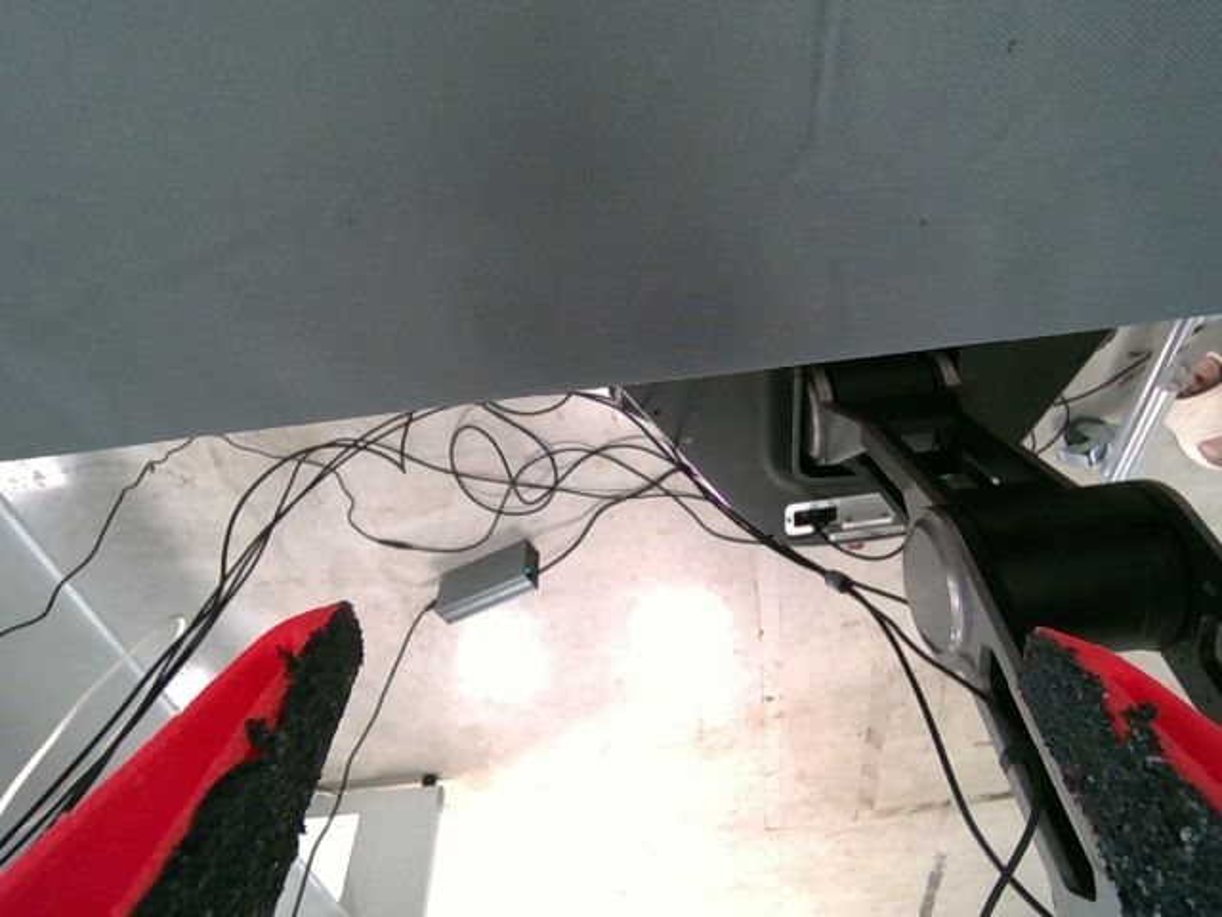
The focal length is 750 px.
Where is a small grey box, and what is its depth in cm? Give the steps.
Location: (489, 581)
Edge pixels: (438, 602), (536, 560)
Span in pixels = √((536 − 438)² + (602 − 560)²) = 107 px
True span ≈ 21.4 cm
Distance = focal length × true span / span in pixels = 750 × 21.4 / 107 = 150.0 cm
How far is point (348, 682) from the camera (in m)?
0.093
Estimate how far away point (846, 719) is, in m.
1.876
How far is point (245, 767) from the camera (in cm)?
7.0
